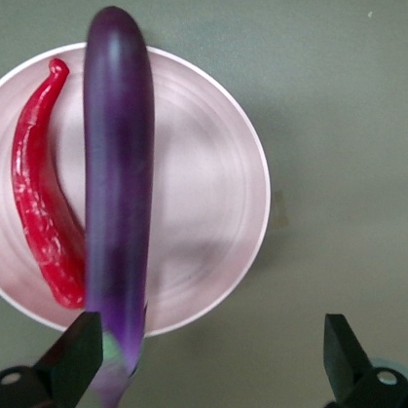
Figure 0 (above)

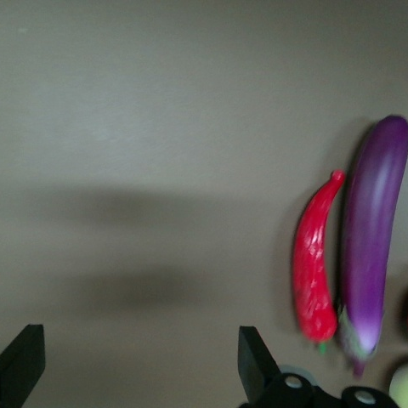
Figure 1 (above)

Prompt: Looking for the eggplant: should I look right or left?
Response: Right

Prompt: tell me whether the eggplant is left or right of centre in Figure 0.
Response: Left

